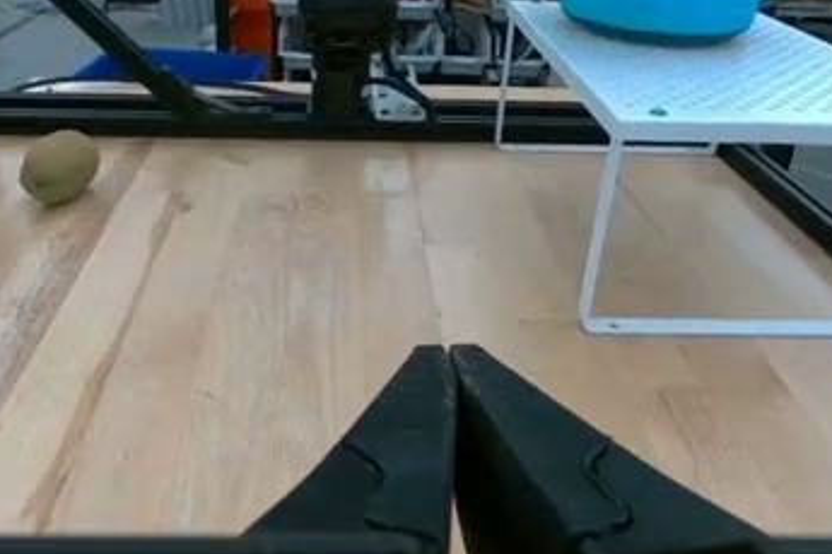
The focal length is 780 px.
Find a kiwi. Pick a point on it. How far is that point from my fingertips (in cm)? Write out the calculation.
Where the fingertips would meet: pixel (442, 376), depth ≈ 10.9 cm
Kiwi: pixel (61, 164), depth ≈ 59.9 cm
Ahead = object depth − fingertip depth = 59.9 − 10.9 = 49.0 cm
Right of the fingertips ≈ -24.6 cm
Down from the fingertips ≈ -8.0 cm
Distance = √(ahead² + right² + down²) = √(49.0² + (-24.6)² + (-8.0)²) = 55.4 cm
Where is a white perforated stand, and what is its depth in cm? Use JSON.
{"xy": [768, 90], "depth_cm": 46.3}
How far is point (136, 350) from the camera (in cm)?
44.5
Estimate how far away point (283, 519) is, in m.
0.061
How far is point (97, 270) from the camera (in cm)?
52.2
